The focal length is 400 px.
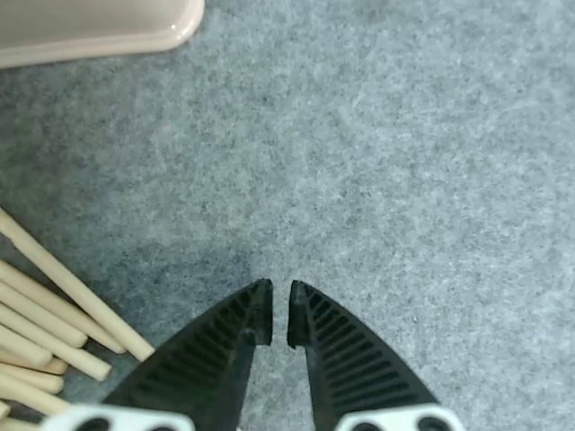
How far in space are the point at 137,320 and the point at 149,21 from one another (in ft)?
0.335

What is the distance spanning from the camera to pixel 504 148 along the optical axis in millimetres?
148

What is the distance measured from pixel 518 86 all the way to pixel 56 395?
19.7 cm

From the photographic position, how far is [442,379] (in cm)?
14.2

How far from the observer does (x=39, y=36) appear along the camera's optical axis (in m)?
0.136

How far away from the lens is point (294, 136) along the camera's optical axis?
14.7cm

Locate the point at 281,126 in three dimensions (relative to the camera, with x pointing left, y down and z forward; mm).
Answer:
(6, -33, 147)

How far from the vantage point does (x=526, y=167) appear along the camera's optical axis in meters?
0.148

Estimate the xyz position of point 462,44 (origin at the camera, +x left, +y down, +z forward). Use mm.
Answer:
(-61, -64, 151)

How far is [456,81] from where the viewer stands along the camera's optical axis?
15.0 centimetres

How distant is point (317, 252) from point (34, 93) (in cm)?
11.7

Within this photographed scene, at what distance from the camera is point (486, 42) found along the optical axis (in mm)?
151

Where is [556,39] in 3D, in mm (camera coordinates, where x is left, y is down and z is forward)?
(-97, -66, 152)

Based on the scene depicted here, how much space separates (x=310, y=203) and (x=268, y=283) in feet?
0.120

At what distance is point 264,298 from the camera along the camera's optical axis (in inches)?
4.44

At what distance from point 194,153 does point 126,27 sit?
0.156 feet

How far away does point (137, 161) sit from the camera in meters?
0.145

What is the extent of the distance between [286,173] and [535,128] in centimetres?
9.3
